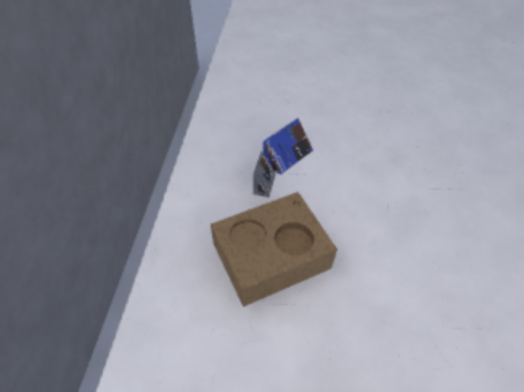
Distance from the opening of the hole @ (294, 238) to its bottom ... 1.5 cm
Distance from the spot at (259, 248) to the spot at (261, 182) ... 13.5 cm
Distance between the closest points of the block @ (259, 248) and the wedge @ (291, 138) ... 8.0 cm
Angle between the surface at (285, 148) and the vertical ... 41 degrees
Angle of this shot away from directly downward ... 39 degrees
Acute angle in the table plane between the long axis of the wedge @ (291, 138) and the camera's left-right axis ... 44 degrees
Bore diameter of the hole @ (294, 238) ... 5.1 cm
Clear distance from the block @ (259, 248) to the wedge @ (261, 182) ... 4.4 cm
